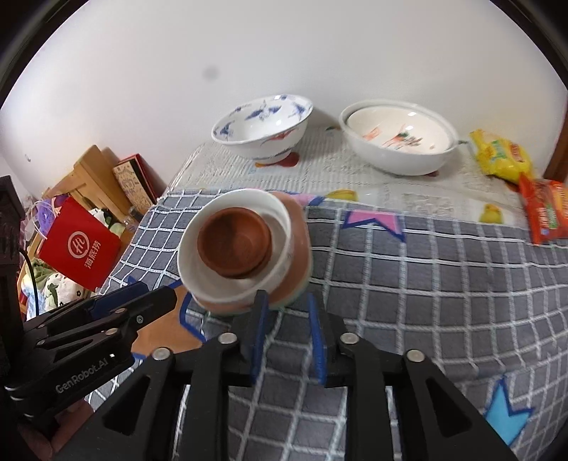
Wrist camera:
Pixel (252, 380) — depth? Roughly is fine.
around 64 millimeters
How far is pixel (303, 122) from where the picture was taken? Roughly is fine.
around 300 millimeters
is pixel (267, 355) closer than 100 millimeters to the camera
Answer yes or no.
no
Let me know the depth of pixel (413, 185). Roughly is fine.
around 278 millimeters
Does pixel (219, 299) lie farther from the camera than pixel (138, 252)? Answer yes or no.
no
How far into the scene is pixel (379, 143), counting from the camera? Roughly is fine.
around 333 millimeters
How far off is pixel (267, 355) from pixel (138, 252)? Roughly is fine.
around 288 millimeters
